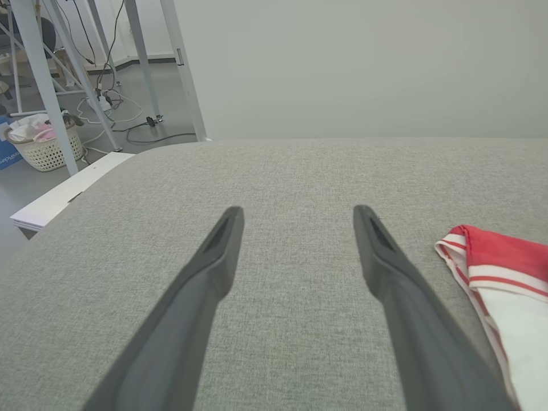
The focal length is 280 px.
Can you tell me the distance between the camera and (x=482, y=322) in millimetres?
176

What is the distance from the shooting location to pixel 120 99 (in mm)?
1966

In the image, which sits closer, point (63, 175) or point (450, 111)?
point (450, 111)

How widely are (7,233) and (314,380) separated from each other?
1.270 metres

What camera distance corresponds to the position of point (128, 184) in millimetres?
373

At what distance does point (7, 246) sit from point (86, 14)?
6.591 ft

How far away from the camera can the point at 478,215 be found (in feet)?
0.806

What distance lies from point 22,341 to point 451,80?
0.718m

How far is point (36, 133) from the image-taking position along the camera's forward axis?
45.29 inches

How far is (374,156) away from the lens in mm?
354

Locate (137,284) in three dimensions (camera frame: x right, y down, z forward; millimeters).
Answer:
(-112, 65, 236)

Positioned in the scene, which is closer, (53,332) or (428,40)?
(53,332)

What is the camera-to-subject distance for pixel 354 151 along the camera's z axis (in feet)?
1.217

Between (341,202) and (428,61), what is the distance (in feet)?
1.407

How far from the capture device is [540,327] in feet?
0.495

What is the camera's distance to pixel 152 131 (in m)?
1.496

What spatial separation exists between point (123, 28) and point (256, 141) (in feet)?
9.126

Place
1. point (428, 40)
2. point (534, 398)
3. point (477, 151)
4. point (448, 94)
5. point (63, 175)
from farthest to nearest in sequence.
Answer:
point (63, 175) > point (448, 94) > point (428, 40) > point (477, 151) > point (534, 398)

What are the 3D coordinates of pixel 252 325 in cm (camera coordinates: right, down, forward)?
(-1.5, 8.3, 19.6)

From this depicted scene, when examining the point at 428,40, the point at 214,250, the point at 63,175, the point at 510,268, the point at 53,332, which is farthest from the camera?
the point at 63,175

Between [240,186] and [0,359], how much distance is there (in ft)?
0.792

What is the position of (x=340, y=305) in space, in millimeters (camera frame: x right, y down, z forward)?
(47, 71, 197)

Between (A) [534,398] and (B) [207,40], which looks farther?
(B) [207,40]
